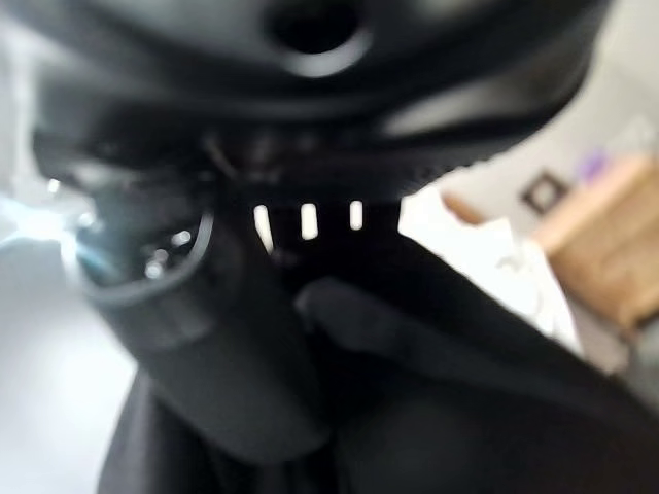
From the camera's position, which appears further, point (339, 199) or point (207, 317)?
point (339, 199)

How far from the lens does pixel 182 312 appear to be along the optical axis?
0.059 m

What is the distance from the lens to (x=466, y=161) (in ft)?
0.253

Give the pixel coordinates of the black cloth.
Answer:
(462, 392)

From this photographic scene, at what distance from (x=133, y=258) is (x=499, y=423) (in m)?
0.097

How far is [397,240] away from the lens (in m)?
0.128

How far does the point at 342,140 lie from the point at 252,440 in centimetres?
7.7

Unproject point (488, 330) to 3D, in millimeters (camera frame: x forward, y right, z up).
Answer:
(98, 51, -23)

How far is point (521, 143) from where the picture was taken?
8.1 cm

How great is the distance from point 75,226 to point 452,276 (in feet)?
0.366

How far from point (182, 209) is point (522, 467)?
99 millimetres

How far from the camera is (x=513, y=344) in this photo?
0.096m

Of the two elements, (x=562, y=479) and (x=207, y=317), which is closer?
(x=207, y=317)

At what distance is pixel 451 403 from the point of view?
3.39 inches

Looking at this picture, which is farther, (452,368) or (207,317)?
(452,368)

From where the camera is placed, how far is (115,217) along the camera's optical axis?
0.062 meters

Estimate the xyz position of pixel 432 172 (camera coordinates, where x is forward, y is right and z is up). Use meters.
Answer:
(0.081, 0.027, 0.022)

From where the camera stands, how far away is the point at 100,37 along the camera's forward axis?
1.66 inches
